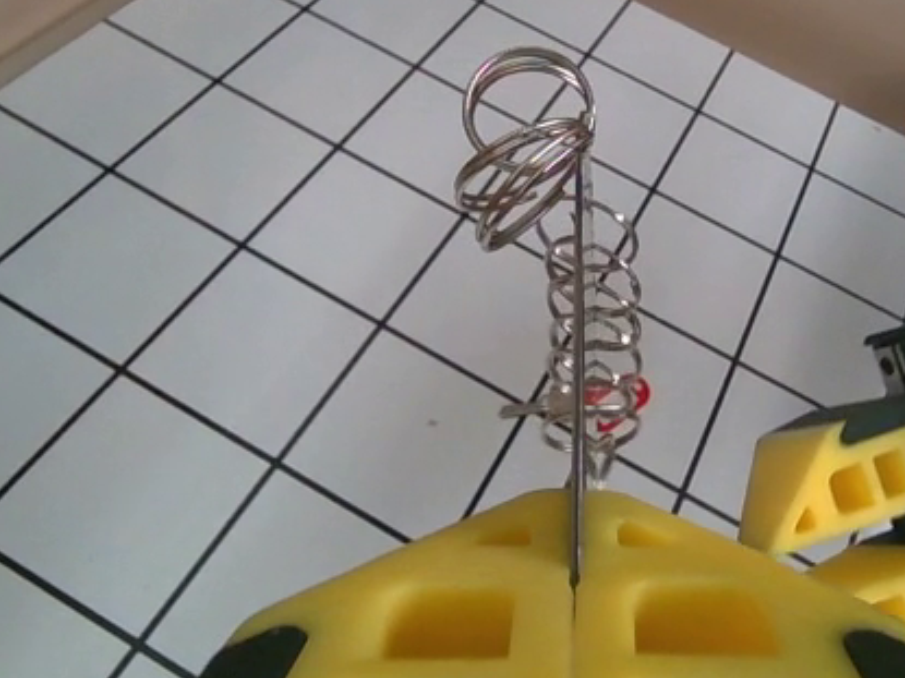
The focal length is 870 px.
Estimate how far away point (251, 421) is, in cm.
46.1
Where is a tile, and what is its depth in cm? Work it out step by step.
Location: (118, 509)
Edge pixels: (52, 447), (197, 556)
Apparent size = √((197 - 52)² + (556 - 447)²) = 181 px
Real size ≈ 9.4 cm
Depth = focal length × real size / apparent size = 870 × 9.4 / 181 = 45.2 cm
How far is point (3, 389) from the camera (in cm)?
44.1
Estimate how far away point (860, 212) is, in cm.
66.3
